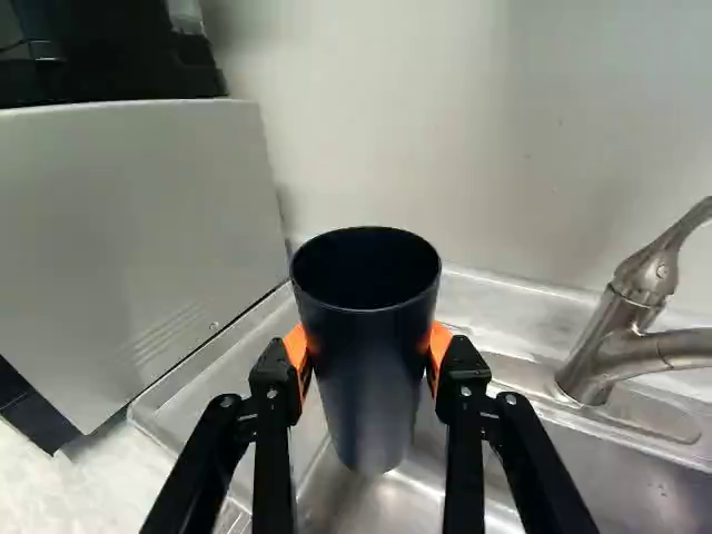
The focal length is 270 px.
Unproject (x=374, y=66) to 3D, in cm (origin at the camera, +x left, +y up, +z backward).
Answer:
(-1.0, 28.5, -34.3)

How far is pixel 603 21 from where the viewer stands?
0.792 feet

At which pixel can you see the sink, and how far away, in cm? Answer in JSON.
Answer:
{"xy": [602, 472], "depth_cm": 30.9}

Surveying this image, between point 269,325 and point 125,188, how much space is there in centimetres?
26.2

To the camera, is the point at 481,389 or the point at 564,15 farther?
the point at 564,15

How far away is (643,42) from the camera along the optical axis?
0.237 m

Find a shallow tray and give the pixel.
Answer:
(247,362)

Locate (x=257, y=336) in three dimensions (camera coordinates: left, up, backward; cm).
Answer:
(17.3, -8.6, -42.0)

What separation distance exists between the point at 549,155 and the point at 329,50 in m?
0.318

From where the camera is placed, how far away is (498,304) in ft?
1.335

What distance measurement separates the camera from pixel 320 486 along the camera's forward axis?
0.287 meters

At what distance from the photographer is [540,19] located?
260 mm

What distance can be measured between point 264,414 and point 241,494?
0.217 m

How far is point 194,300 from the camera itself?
0.349 meters

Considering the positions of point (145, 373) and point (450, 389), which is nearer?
point (450, 389)

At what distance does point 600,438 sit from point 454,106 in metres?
0.432

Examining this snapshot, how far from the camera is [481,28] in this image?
28.3cm

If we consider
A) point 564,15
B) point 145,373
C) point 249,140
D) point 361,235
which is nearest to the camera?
point 361,235

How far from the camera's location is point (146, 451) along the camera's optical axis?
11.44 inches
